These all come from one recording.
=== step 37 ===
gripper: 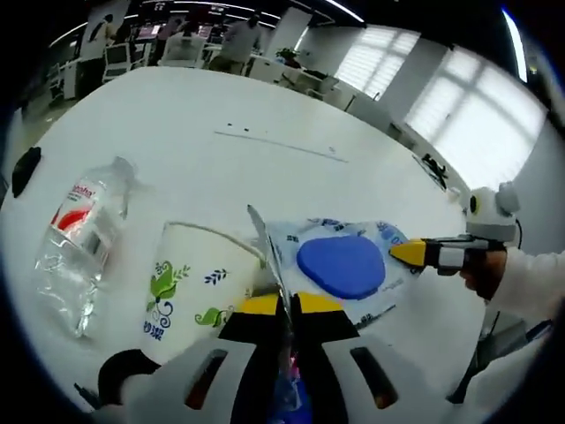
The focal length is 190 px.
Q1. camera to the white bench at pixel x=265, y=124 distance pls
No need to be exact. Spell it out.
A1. thirty-six centimetres

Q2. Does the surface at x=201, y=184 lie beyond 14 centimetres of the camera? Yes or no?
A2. yes

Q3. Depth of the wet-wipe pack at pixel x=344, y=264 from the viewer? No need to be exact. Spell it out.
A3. eighteen centimetres

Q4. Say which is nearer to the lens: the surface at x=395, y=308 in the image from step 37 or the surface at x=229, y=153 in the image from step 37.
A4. the surface at x=395, y=308 in the image from step 37

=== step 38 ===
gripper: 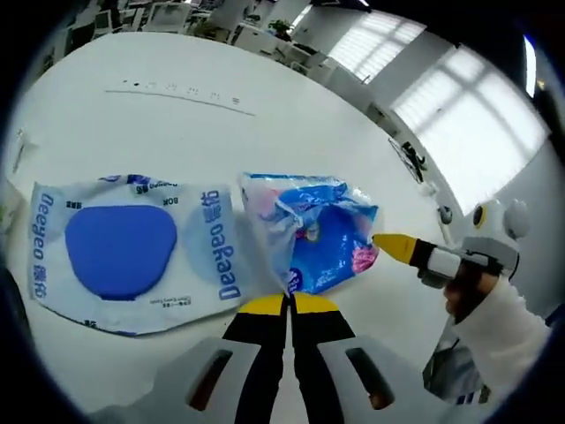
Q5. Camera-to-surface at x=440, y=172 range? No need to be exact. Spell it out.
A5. one hundred fifty-four centimetres

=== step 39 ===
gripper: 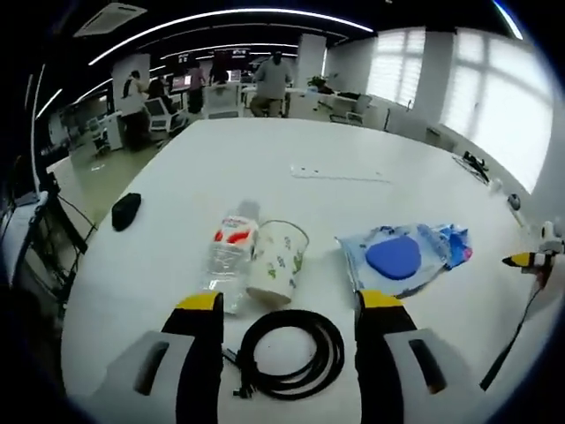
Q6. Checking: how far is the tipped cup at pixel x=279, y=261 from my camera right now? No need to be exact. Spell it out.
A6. nineteen centimetres

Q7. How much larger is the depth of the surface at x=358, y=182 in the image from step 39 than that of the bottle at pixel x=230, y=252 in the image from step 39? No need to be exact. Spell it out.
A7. twenty-five centimetres

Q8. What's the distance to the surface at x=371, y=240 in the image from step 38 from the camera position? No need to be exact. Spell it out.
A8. nineteen centimetres

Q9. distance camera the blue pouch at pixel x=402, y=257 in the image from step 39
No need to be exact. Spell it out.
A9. twenty-six centimetres

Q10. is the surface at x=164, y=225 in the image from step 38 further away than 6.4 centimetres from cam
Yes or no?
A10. yes

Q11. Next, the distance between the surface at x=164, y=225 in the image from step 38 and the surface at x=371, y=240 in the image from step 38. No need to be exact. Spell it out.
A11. twenty centimetres

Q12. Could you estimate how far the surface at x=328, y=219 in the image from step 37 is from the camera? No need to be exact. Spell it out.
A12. twenty-three centimetres

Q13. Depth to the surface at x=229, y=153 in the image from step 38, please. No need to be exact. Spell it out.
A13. twenty-two centimetres

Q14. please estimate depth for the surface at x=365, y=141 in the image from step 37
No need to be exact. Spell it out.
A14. sixty-two centimetres

